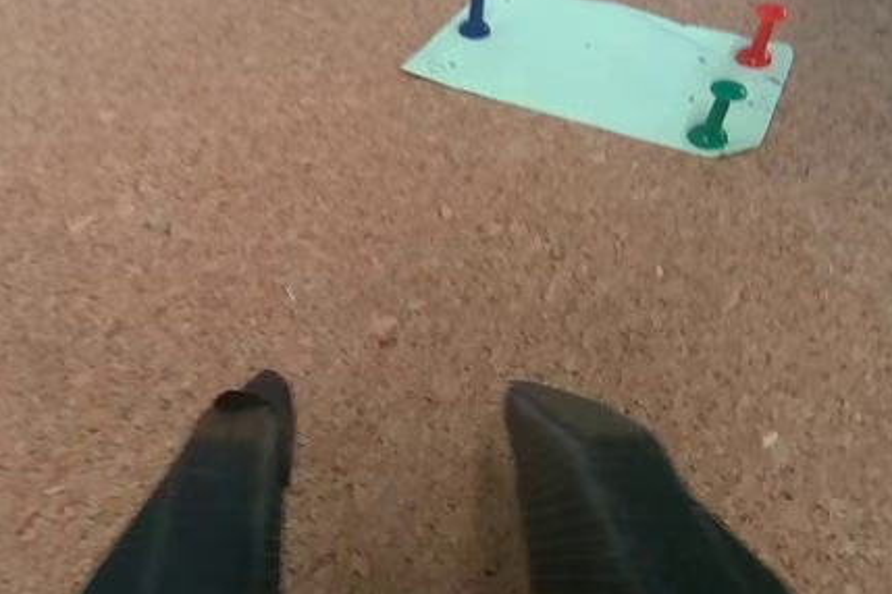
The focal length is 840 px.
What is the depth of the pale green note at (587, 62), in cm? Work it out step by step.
Real size ≈ 7.6 cm
Opposite edges: (443, 28), (774, 107)
Apparent size = sqrt((774 - 443)^2 + (107 - 28)^2) = 340 px
Distance from the camera = focal length * real size / apparent size = 840 * 7.6 / 340 = 18.8 cm
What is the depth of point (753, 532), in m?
0.109
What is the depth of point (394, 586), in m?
0.105
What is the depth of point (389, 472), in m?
0.117
